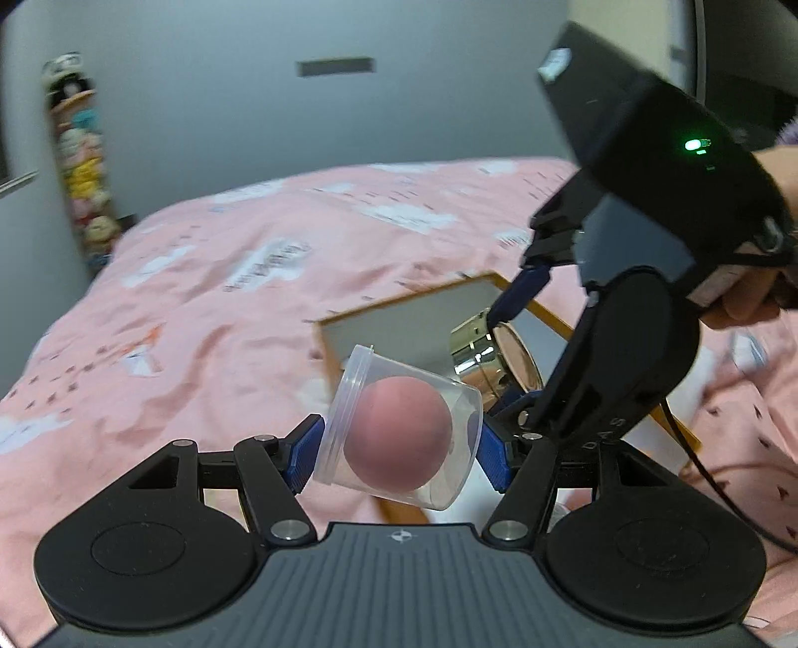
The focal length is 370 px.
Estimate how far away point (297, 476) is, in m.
0.103
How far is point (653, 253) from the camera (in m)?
0.093
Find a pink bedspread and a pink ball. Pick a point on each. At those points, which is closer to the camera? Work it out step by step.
Pink bedspread: pixel (192, 334), depth ≈ 46.3 cm
Pink ball: pixel (400, 430), depth ≈ 12.4 cm
Compare the depths: 12.4 < 46.3
Closer to the camera: pink ball
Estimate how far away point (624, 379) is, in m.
0.095
